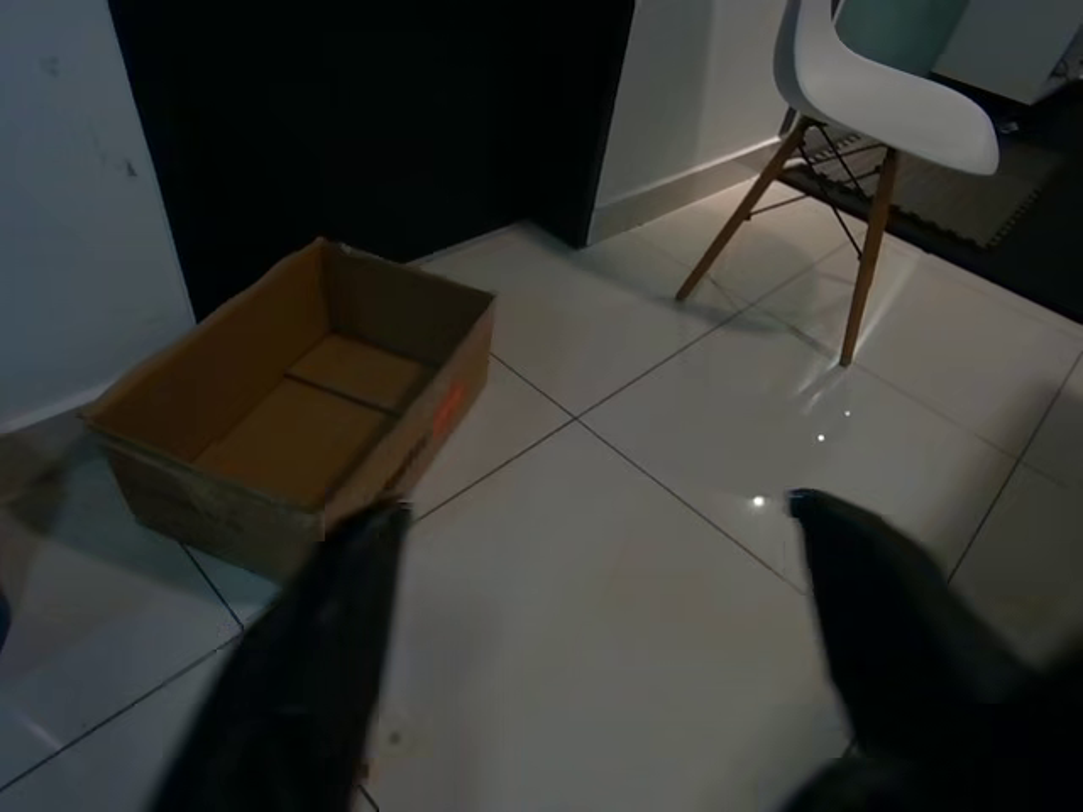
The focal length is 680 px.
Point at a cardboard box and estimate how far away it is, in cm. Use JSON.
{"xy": [317, 393], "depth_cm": 105.6}
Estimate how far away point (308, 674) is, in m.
0.070
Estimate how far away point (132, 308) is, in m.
0.865
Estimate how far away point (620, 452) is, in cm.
107.4
